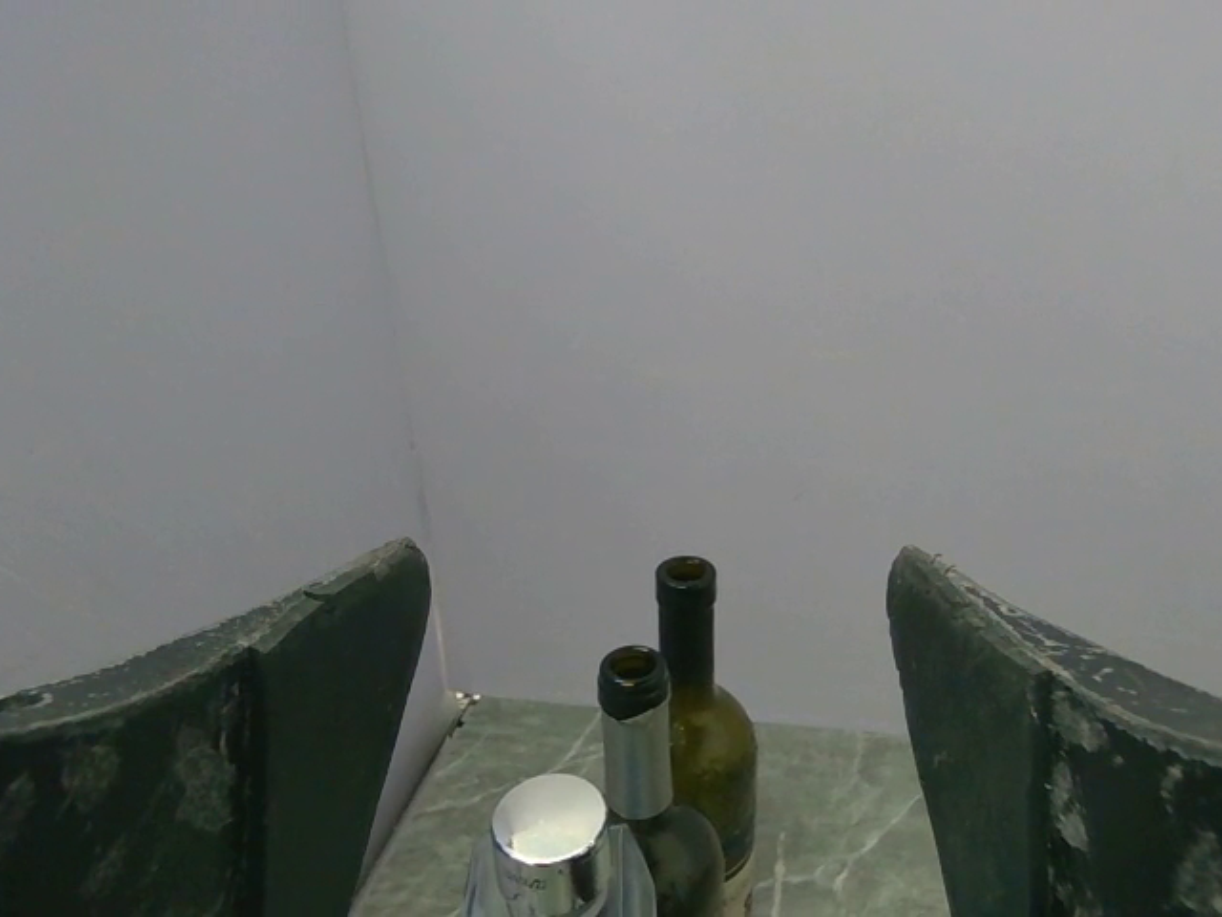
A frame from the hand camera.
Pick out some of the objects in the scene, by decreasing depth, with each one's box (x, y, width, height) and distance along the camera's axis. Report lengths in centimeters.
dark green wine bottle: [657, 556, 101, 361]; 41.6 cm
dark green wine bottle: [598, 646, 126, 271]; 35.8 cm
silver-capped clear bottle: [462, 774, 195, 143]; 22.7 cm

